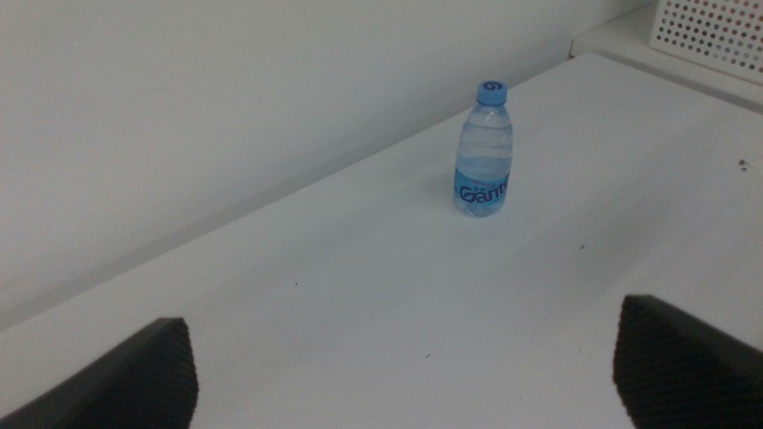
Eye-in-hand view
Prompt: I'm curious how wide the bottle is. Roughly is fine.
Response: about 0.06 m

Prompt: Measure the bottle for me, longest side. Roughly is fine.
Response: about 0.16 m

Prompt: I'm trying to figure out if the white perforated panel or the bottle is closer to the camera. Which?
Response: the bottle

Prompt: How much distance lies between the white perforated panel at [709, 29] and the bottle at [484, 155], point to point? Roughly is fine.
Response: about 0.56 m

